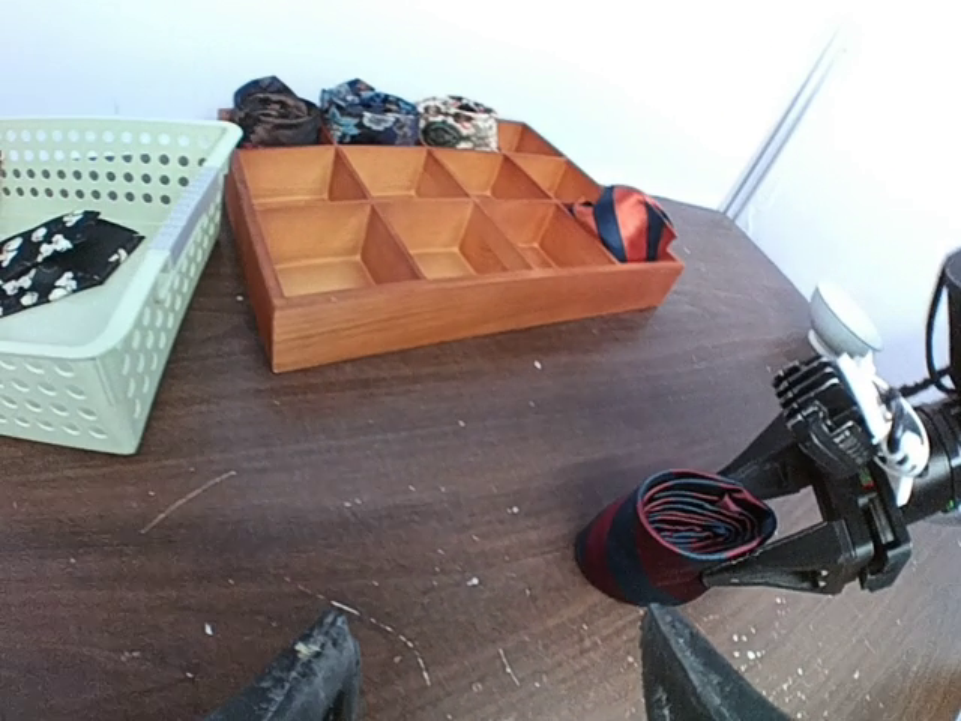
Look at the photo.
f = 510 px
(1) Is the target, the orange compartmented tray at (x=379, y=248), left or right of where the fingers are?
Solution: It's left for the orange compartmented tray at (x=379, y=248).
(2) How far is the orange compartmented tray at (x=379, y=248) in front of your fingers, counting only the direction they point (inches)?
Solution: Around 10 inches to go.
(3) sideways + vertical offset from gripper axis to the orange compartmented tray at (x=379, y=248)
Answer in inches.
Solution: The sideways and vertical offset from the gripper's axis to the orange compartmented tray at (x=379, y=248) is 3 inches left and 1 inch up.
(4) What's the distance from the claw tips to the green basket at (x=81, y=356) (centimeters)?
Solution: The fingertips are 16 centimeters from the green basket at (x=81, y=356).
